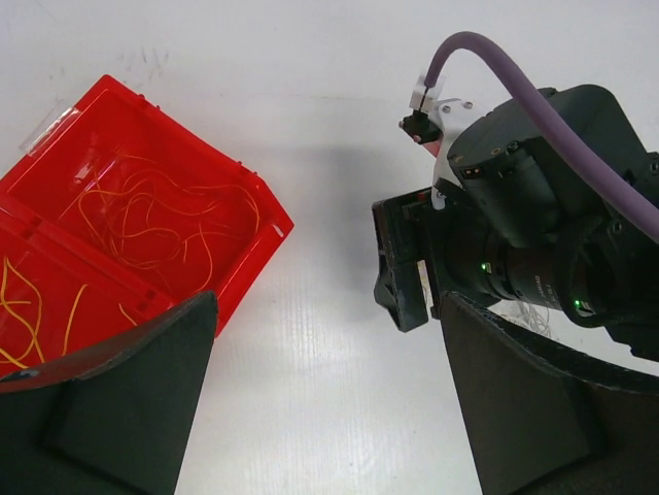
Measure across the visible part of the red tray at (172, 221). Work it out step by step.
Real span ≈ 11.9 cm
Opposite edges: (99, 273), (194, 135)
Span in pixels = sqrt((194 - 99)^2 + (273 - 135)^2) = 168 px
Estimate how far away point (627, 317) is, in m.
0.165
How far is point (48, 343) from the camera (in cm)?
31.8
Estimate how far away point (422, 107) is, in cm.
26.7
